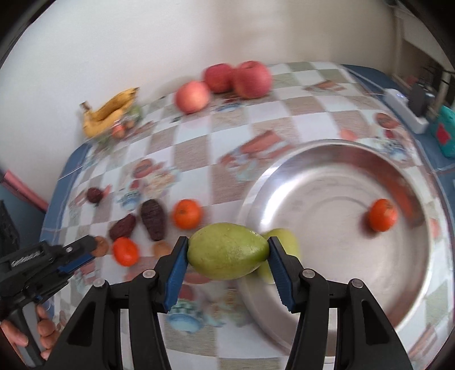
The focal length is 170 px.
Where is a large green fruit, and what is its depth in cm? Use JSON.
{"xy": [227, 250], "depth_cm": 9.7}
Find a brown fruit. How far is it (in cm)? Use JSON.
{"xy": [102, 245], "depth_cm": 15.8}
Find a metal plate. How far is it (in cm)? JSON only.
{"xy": [327, 148], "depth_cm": 17.4}
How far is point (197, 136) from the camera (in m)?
0.276
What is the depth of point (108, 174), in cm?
32.0
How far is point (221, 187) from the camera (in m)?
0.223
